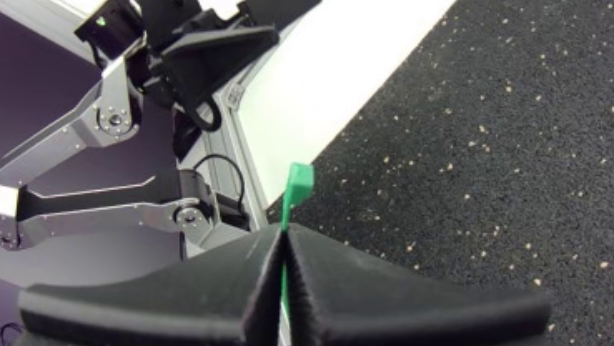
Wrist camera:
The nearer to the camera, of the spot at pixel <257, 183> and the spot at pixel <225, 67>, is the spot at pixel <225, 67>.
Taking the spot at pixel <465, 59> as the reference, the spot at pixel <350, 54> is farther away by 184 mm.
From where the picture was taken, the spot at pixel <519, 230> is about 288 mm away.
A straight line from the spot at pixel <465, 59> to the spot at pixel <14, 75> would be 2200 mm long.
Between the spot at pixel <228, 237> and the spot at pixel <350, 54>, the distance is 335 mm.
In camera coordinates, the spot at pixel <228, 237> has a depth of 504 mm.
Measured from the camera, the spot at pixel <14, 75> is 1589 mm away.
